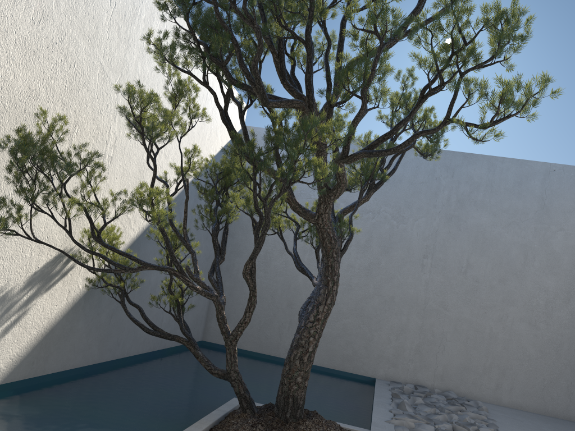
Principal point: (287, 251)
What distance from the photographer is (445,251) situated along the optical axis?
5.69 meters

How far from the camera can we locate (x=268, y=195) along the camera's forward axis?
2.61 m

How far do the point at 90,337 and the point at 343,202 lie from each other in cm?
334

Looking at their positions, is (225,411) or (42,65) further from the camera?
(225,411)

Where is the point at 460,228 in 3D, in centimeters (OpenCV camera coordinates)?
(198, -26, 569)

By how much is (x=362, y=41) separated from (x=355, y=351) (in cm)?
417

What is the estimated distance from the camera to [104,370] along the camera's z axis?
3920mm

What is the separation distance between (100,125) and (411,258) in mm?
3713

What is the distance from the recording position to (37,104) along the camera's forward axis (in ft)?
9.24

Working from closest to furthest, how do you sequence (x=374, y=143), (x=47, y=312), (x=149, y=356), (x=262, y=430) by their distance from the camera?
(x=374, y=143), (x=262, y=430), (x=47, y=312), (x=149, y=356)

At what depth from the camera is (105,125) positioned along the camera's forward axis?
3.47m

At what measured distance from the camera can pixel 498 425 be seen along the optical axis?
4378 millimetres

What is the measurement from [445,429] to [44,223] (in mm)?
3169

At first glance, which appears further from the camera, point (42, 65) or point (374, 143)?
point (42, 65)

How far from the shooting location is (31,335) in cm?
310

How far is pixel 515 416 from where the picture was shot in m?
4.97

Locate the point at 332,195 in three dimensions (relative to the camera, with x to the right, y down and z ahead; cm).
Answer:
(26, -33, 291)

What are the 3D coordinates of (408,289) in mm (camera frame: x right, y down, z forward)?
(1396, 436, 5730)

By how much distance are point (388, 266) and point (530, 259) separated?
1.55 m

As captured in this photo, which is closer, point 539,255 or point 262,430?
point 262,430

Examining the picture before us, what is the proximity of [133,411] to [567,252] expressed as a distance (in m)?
4.79

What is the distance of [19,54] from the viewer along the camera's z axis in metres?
2.63

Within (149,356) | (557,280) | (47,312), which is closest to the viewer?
(47,312)
